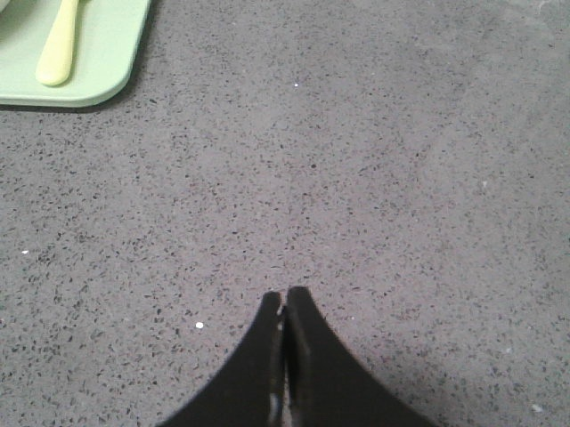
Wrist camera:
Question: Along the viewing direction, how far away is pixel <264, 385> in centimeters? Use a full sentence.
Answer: The estimated depth of pixel <264, 385> from the camera is 7.2 centimetres.

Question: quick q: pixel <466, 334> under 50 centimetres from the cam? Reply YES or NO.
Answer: YES

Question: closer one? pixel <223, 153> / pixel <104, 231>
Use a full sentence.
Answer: When pixel <223, 153> and pixel <104, 231> are compared by distance to the camera, the closer is pixel <104, 231>.

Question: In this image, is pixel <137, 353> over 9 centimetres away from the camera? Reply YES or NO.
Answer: YES

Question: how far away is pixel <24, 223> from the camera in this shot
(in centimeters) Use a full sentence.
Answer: In this image, the depth of pixel <24, 223> is roughly 25.1 centimetres.

